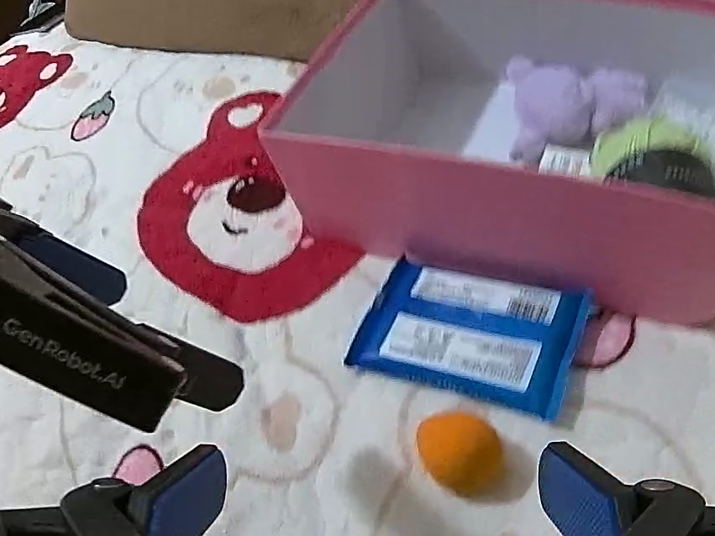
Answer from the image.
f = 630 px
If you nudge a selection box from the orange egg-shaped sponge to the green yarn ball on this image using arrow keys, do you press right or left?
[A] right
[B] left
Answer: [A] right
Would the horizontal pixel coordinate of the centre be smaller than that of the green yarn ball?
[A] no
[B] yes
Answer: [B] yes
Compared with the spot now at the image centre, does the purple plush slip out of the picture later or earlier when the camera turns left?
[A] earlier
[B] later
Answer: [A] earlier
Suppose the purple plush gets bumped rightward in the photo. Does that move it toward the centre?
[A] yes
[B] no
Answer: [B] no
